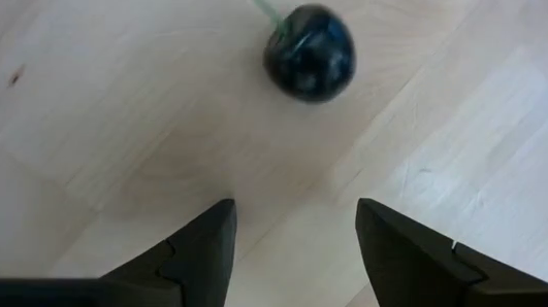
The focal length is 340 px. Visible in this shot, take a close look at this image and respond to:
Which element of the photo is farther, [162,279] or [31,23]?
[31,23]

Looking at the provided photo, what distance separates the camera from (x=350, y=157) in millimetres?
141

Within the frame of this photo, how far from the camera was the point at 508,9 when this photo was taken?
0.151 metres

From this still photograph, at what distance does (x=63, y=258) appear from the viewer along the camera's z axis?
11.4 cm

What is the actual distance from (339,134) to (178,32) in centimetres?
7.2

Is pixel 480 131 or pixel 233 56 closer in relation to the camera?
pixel 233 56

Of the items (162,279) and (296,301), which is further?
(296,301)

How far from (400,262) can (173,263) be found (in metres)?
0.047

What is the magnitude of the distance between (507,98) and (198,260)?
0.164 meters

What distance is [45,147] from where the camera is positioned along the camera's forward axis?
10.5cm

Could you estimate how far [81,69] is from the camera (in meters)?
0.104

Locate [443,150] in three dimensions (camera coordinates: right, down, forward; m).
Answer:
(0.077, -0.001, 0.156)

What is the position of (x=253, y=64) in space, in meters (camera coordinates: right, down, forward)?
(-0.008, -0.032, 0.122)

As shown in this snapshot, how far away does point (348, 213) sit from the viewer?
0.480 feet

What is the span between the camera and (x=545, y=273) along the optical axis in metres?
0.199

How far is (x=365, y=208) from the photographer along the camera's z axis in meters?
0.095

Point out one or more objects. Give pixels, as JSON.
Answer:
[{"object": "dark cherry", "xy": [311, 53]}]

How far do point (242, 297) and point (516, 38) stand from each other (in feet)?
0.553
